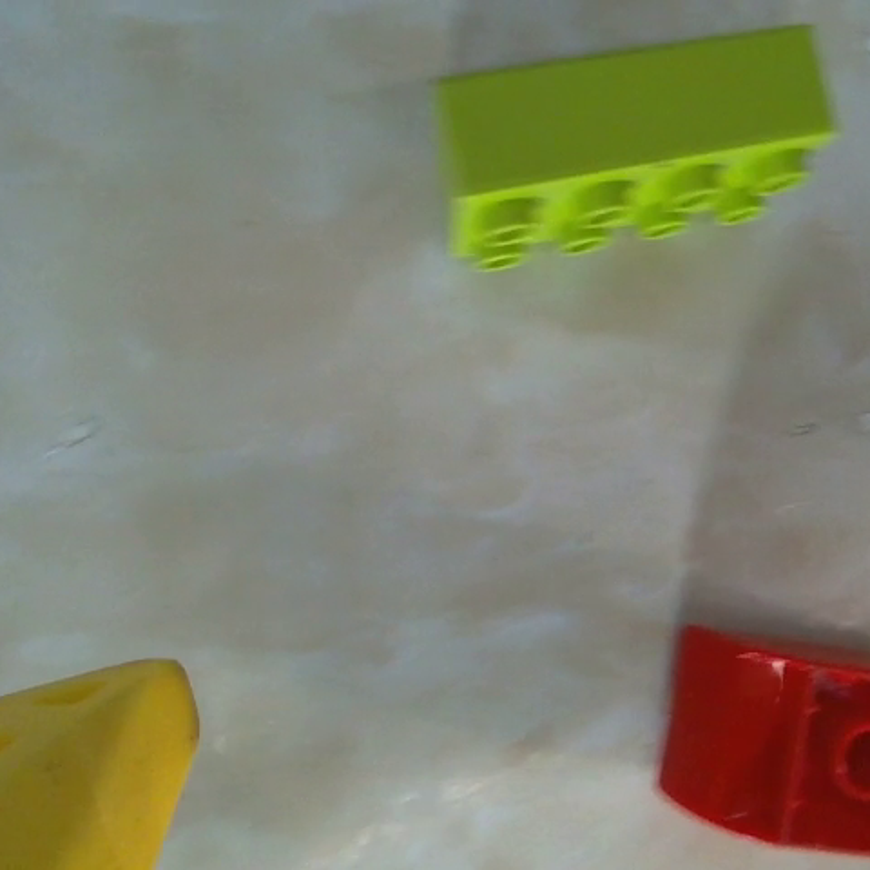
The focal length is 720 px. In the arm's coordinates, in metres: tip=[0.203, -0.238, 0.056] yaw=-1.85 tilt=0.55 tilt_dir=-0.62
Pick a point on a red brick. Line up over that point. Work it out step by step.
Red brick: pixel (791, 762)
Where the gripper would land: (501, 635)
Error right in the picture ≈ 0.047 m
Error up in the picture ≈ -0.019 m
Picture right, in the arm's axes = (cos(yaw), sin(yaw)) = (cos(-1.85), sin(-1.85)) = (-0.276, -0.961)
Picture up, in the arm's axes = (-sin(yaw), cos(yaw)) = (0.961, -0.276)
Move = error right * picture right + error up * picture up = 0.047 * (-0.276, -0.961) + (-0.019) * (0.961, -0.276) = (-0.031, -0.040) m
Target = tip + move = (0.203, -0.238) + (-0.031, -0.040) = (0.172, -0.278) m
Distance to move = sqrt((-0.031)^2 + (-0.040)^2) = 0.051 m
Lined up already (within 0.02 m)? 0.051 >= 0.02, so no
